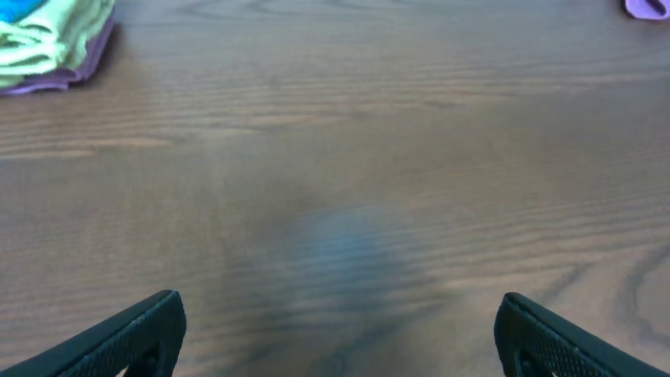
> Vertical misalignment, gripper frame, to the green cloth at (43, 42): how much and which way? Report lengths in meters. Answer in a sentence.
You need 0.058 m up.
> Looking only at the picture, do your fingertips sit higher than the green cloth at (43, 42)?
No.
